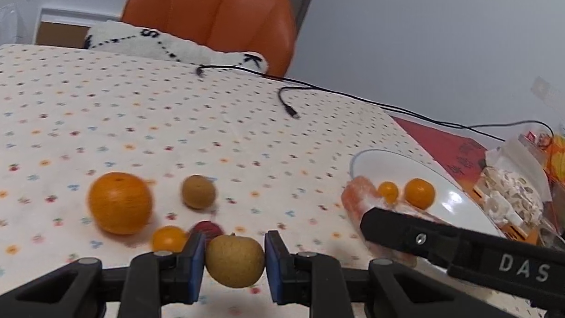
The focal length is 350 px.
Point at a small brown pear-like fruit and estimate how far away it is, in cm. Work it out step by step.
Pixel: (234, 261)
Opposite edges: (230, 287), (238, 236)
Apparent span = sqrt((238 - 230)^2 + (287 - 236)^2) = 52 px
Physical span: about 2.1 cm
Distance = focal length * physical span / apparent span = 350 * 2.1 / 52 = 14.1 cm
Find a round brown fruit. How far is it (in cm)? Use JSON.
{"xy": [198, 191], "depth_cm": 25.2}
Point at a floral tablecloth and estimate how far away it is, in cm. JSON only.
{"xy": [31, 135], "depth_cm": 26.5}
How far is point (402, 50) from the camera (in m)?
1.188
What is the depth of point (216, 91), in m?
0.478
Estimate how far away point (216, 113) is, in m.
0.413
